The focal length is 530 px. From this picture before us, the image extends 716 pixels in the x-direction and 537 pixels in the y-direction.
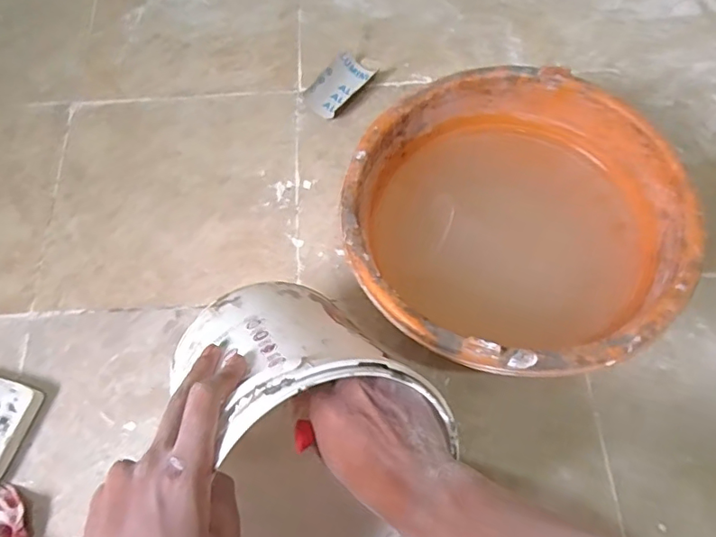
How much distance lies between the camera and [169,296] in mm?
591

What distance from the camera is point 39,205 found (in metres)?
0.632

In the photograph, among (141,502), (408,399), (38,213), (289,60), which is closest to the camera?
(141,502)

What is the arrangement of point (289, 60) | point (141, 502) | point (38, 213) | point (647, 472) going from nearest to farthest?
point (141, 502), point (647, 472), point (38, 213), point (289, 60)

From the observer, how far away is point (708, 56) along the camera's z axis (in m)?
0.701

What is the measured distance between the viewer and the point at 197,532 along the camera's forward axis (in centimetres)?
27.7

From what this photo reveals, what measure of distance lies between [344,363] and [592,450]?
1.103ft

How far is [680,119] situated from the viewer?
2.186ft

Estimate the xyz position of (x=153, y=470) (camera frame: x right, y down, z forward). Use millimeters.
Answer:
(-112, 111, 289)

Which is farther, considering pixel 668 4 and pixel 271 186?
pixel 668 4

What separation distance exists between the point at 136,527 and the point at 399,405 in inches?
6.50

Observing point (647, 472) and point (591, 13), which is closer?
point (647, 472)

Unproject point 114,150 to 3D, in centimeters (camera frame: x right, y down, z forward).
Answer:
(-30.4, -14.8, 66.0)

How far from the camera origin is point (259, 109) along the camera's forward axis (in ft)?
2.239

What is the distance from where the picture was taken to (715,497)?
1.618ft

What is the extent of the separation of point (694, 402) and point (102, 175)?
0.707m

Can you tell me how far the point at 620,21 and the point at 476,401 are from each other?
56.4 cm

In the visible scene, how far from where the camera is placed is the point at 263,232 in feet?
2.034

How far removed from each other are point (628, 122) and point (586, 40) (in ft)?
1.066

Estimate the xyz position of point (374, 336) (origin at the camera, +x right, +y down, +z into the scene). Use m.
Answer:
(0.018, 0.074, 0.573)

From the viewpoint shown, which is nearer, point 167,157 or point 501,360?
point 501,360

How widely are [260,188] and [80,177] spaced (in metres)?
0.223

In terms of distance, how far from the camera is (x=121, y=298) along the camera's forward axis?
1.940 feet
